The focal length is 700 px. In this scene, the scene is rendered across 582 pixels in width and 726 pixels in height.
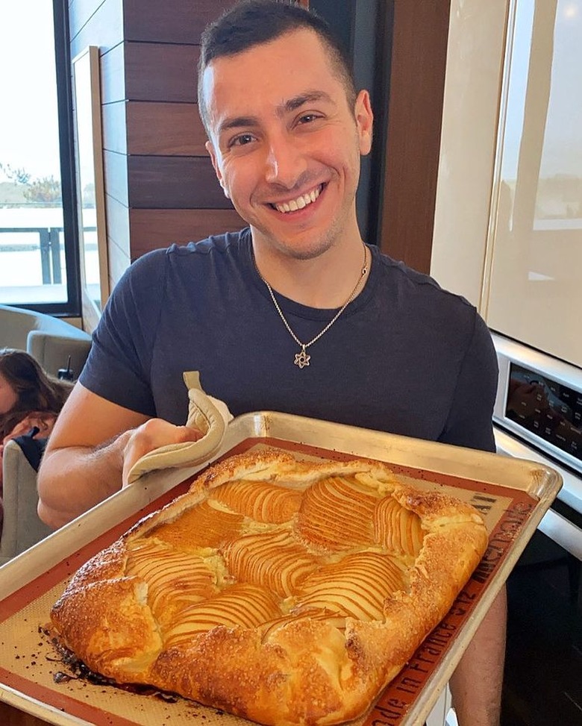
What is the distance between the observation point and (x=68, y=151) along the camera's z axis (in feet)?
17.6

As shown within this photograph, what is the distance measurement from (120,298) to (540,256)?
34.0 inches

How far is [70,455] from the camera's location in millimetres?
1333

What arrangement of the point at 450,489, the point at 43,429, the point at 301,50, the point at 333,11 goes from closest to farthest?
1. the point at 450,489
2. the point at 301,50
3. the point at 333,11
4. the point at 43,429

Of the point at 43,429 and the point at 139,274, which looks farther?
the point at 43,429

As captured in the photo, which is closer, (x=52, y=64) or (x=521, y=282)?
(x=521, y=282)

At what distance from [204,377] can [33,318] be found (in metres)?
3.48

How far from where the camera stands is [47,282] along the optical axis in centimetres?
562

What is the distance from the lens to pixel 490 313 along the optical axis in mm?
1544

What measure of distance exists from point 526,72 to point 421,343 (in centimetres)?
58

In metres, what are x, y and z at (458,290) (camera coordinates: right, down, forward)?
(0.39, -0.17, 1.64)

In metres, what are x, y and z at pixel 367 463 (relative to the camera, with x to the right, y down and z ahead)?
(0.12, 0.15, 1.06)

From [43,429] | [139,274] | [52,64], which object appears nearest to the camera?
[139,274]

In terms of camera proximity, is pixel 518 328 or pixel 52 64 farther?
pixel 52 64

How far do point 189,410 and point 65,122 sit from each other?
485 cm

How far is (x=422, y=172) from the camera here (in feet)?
6.81

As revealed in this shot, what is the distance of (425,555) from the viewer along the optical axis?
845mm

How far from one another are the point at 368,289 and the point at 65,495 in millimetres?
716

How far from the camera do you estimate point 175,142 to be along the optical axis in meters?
2.82

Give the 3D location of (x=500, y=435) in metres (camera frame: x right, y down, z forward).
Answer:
(0.46, 0.16, 1.52)

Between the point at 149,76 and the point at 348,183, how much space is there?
170 centimetres

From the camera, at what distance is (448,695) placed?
1617 mm

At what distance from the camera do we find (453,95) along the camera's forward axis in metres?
1.62
